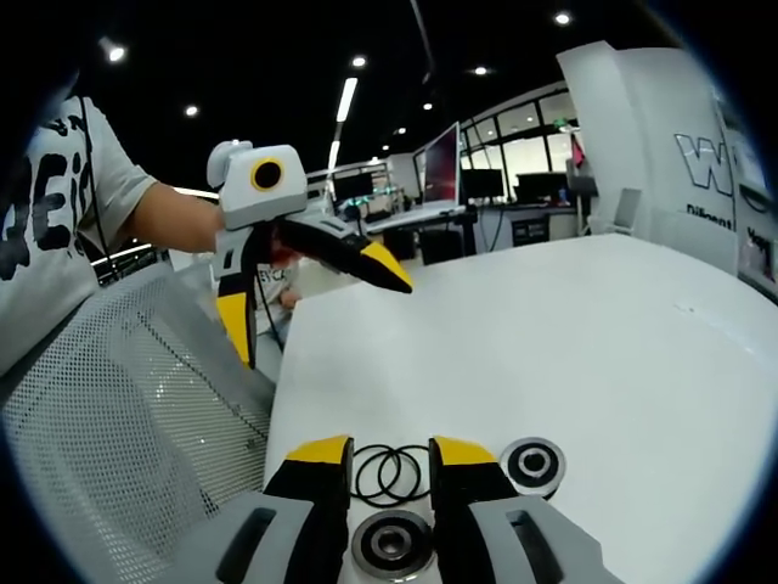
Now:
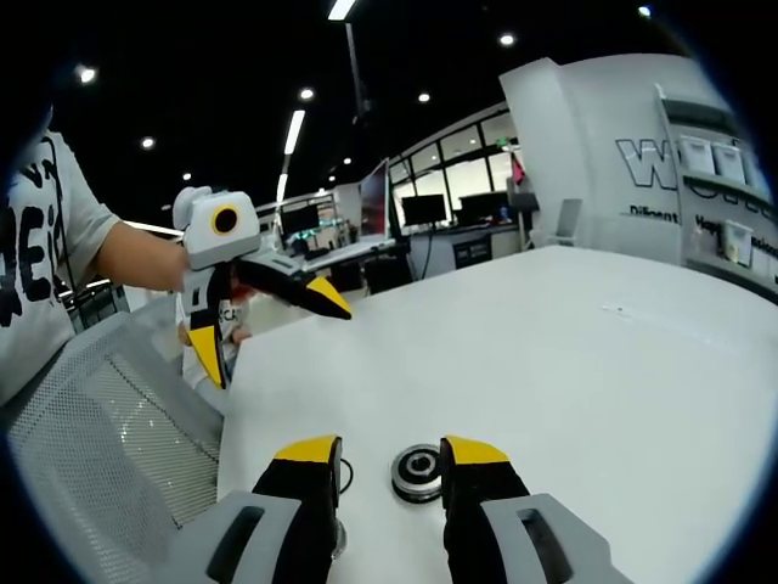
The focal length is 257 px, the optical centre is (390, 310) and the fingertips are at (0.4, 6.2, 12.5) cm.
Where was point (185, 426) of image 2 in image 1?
[227, 393]
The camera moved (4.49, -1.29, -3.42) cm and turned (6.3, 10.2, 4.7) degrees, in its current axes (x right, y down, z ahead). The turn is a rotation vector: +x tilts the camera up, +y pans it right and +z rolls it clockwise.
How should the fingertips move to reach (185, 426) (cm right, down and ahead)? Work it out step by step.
Match in image 1: (227, 393)
Lens distortion: too large to triangulate
Depth by eye ≈ 19.3 cm
Right of the camera ≈ -22.5 cm
Down from the camera ≈ 12.6 cm
Offset = (right, down, depth) - fingertips = (-22.5, 12.6, 19.3) - (0.4, 6.2, 12.5) = (-22.9, 6.4, 6.8) cm
Between the fingers? no
